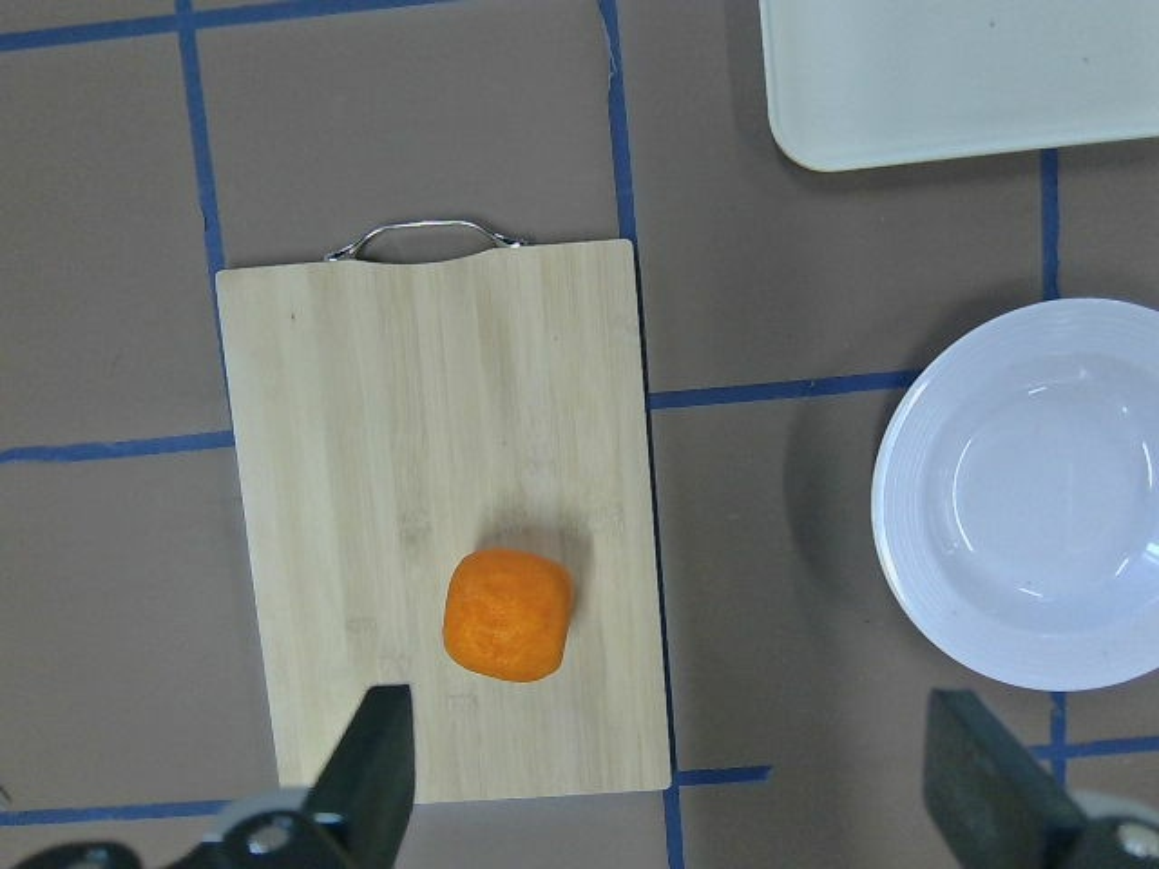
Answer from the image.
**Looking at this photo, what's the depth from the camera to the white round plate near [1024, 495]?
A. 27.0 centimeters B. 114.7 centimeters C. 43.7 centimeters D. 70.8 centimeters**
C. 43.7 centimeters

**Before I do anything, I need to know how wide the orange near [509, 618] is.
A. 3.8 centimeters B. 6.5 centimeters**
B. 6.5 centimeters

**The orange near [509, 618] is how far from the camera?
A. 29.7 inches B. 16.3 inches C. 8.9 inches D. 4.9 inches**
B. 16.3 inches

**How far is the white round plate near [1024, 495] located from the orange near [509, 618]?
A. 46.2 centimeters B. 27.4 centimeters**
B. 27.4 centimeters

